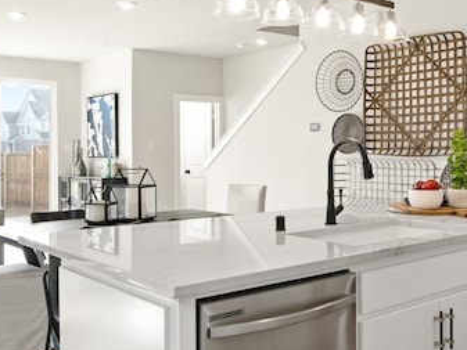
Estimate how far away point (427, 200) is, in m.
2.77
